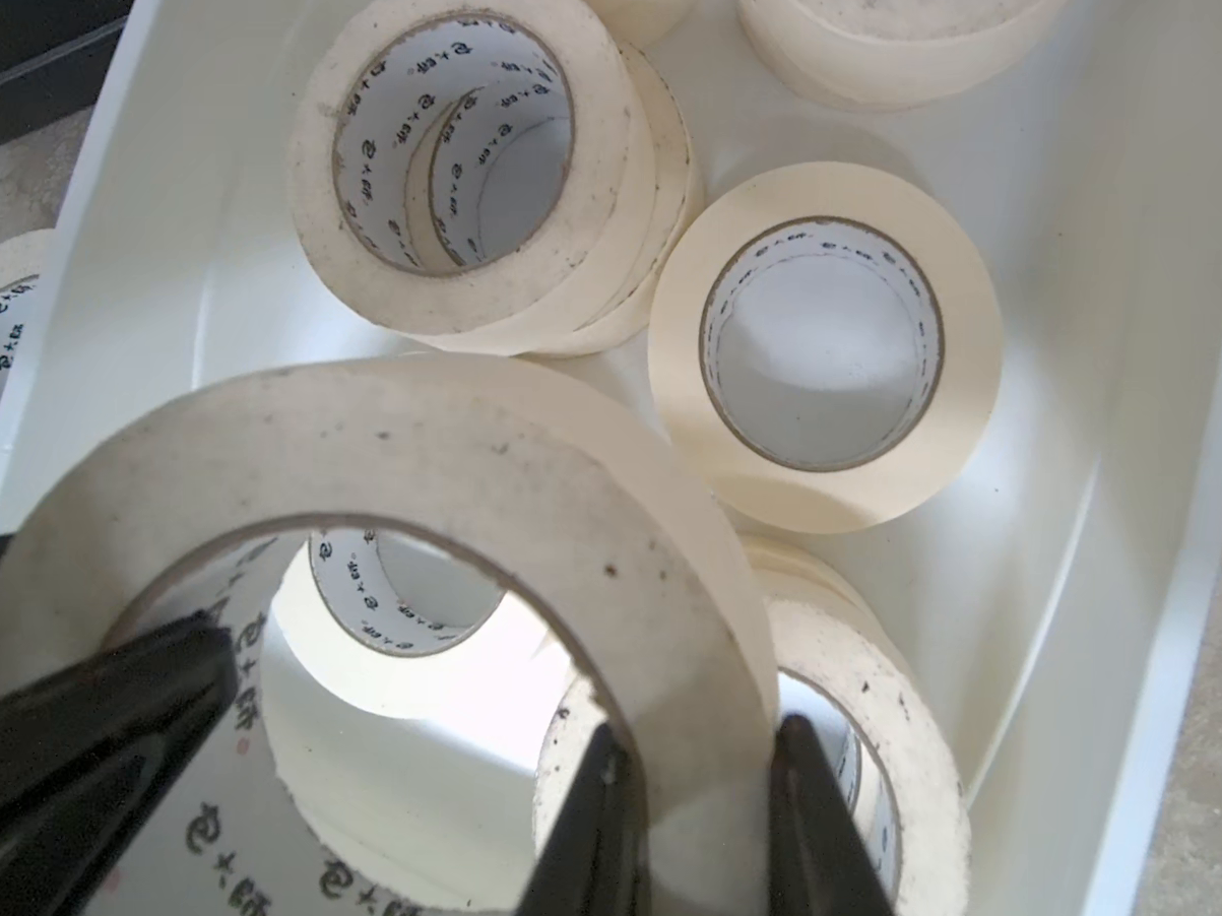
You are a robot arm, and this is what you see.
What's the camera depth reading for the tape roll located at (828, 313)? I need it in m. A rough figure will do. -> 0.26
Not the length, the width: how wide is the tape roll located at (828, 313)? I need it in m. A rough figure will do. -> 0.11
